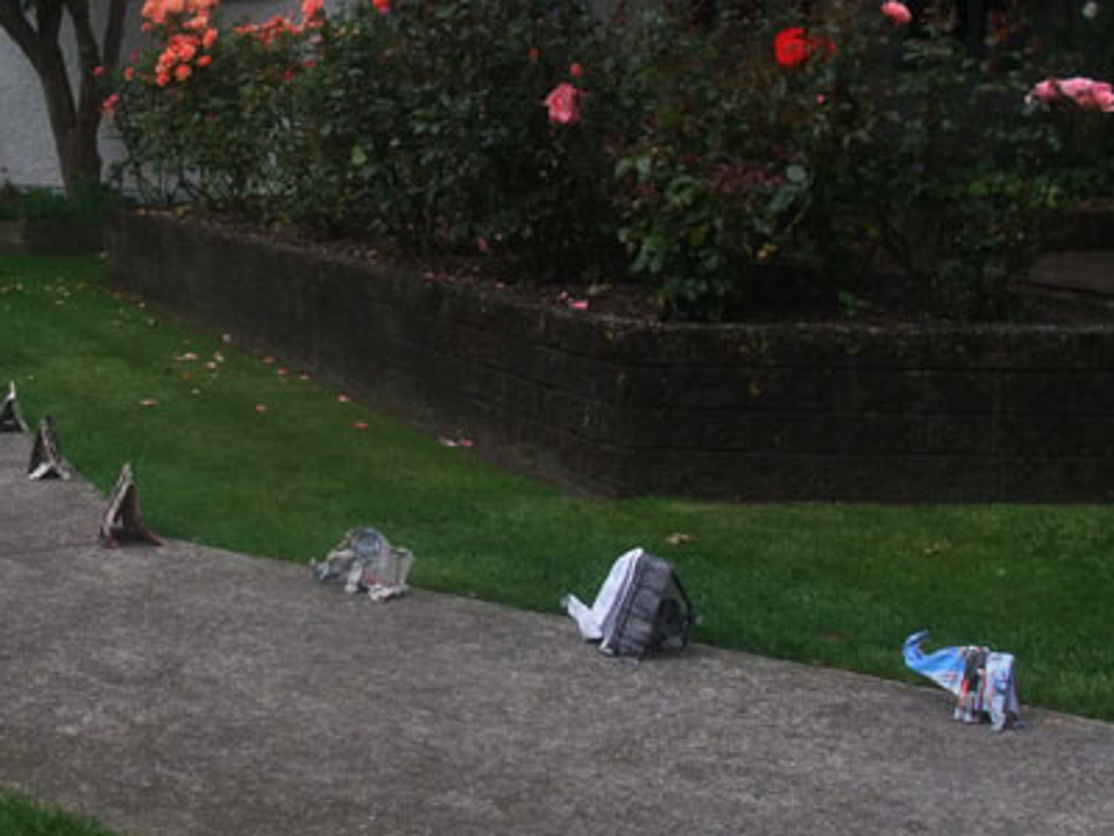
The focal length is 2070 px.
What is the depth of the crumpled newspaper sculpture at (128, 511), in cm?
619.1
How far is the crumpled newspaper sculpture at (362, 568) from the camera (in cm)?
569.9
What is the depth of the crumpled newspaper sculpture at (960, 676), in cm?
466.0
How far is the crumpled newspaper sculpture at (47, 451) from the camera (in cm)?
725.0
